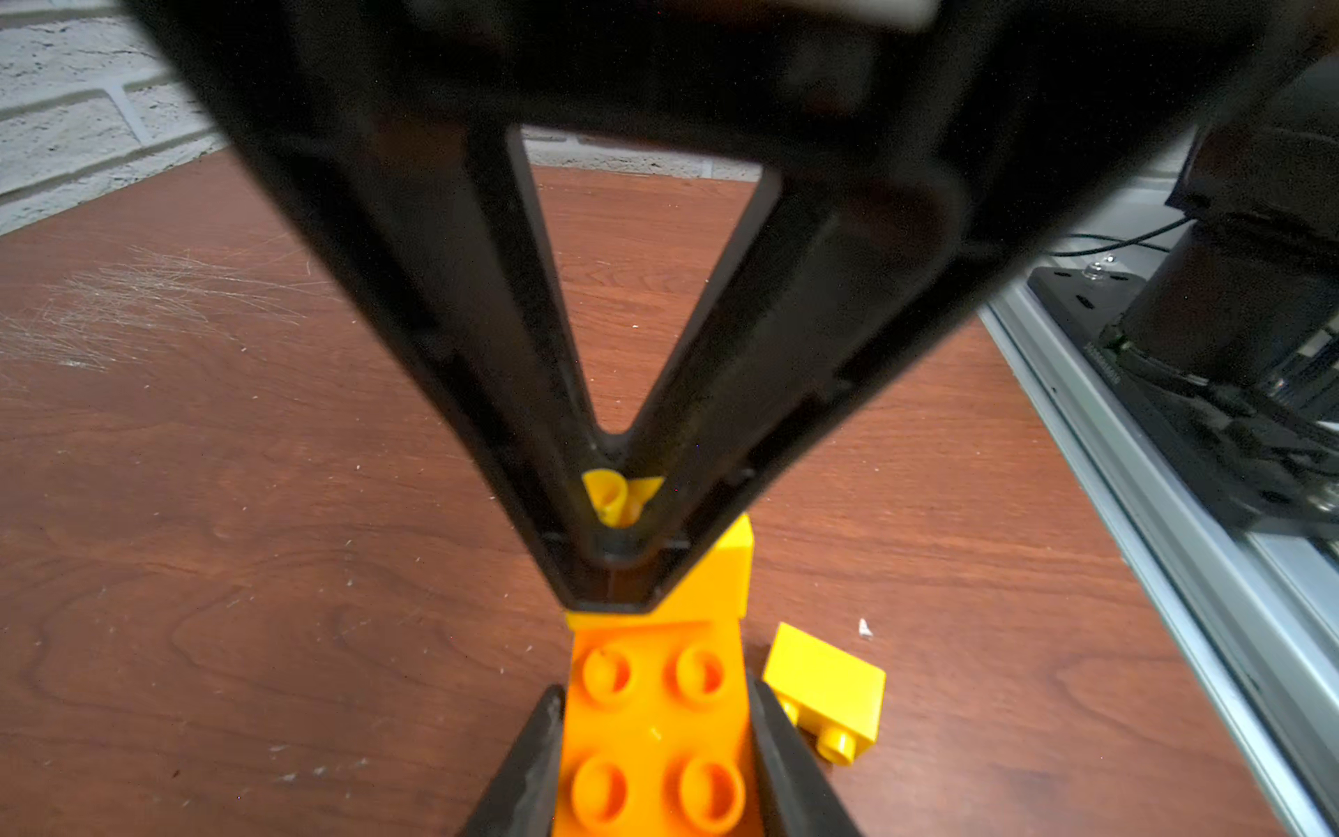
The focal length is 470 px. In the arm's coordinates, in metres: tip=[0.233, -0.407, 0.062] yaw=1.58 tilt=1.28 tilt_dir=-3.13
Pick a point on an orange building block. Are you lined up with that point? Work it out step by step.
Orange building block: at (657, 748)
Where the gripper would land if lowered vertically: (659, 697)
Gap right in the picture: about 0.000 m
Gap up in the picture: about -0.011 m
Picture right, in the arm's axes = (cos(yaw), sin(yaw)) = (cos(1.58), sin(1.58)) = (-0.009, 1.000)
Picture up, in the arm's axes = (-sin(yaw), cos(yaw)) = (-1.000, -0.009)
Move = gap right * picture right + gap up * picture up = 0.000 * (-0.009, 1.000) + (-0.011) * (-1.000, -0.009) = (0.011, 0.000) m
New position = tip + move = (0.233, -0.407) + (0.011, 0.000) = (0.244, -0.407) m
Length of the move = sqrt(0.011^2 + 0.000^2) = 0.011 m
Lined up (within 0.02 m)? 0.011 < 0.02, so yes
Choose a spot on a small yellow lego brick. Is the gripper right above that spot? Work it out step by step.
Small yellow lego brick: at (825, 684)
Where the gripper would land if lowered vertically: (659, 697)
Gap right in the picture: about 0.045 m
Gap up in the picture: about 0.015 m
Picture right, in the arm's axes = (cos(yaw), sin(yaw)) = (cos(1.58), sin(1.58)) = (-0.009, 1.000)
Picture up, in the arm's axes = (-sin(yaw), cos(yaw)) = (-1.000, -0.009)
Move = gap right * picture right + gap up * picture up = 0.045 * (-0.009, 1.000) + 0.015 * (-1.000, -0.009) = (-0.015, 0.045) m
New position = tip + move = (0.233, -0.407) + (-0.015, 0.045) = (0.218, -0.362) m
Length of the move = sqrt((-0.015)^2 + 0.045^2) = 0.047 m
Lined up (within 0.02 m)? 0.047 >= 0.02, so no
